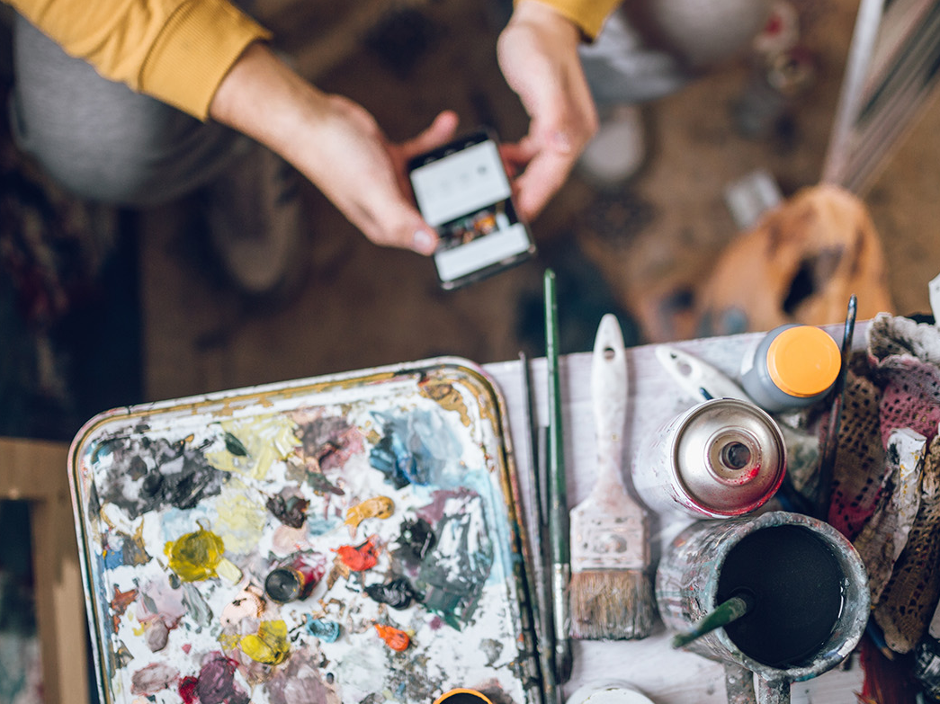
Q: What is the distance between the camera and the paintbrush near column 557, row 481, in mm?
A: ~503 mm
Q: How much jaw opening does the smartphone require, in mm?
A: ~74 mm
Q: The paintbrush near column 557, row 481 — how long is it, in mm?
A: ~251 mm
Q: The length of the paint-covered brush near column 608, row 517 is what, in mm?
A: ~194 mm
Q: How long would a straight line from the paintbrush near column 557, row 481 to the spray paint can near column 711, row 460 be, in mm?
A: ~100 mm
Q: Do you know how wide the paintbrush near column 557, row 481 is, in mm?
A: ~10 mm
